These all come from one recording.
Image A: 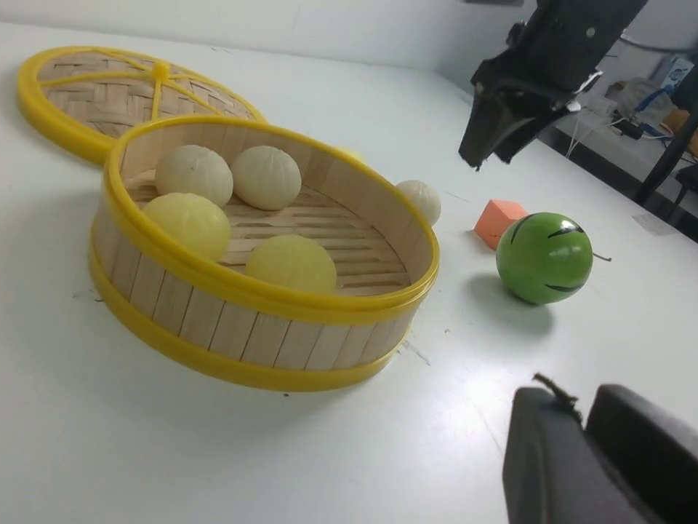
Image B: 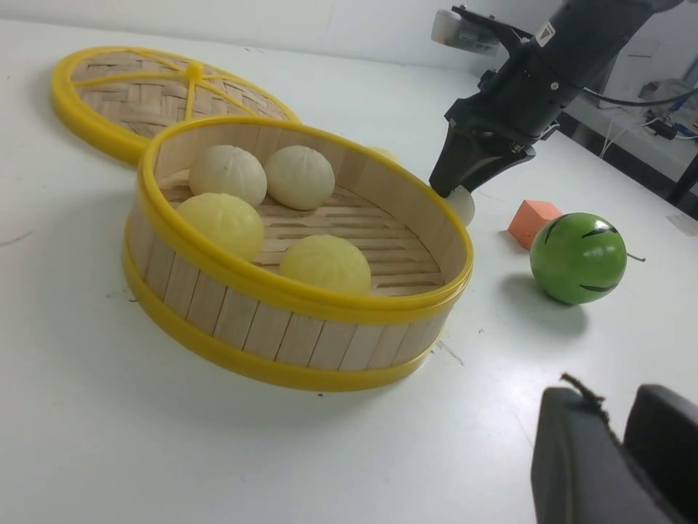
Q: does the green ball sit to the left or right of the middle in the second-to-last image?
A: right
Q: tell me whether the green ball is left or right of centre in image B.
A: right
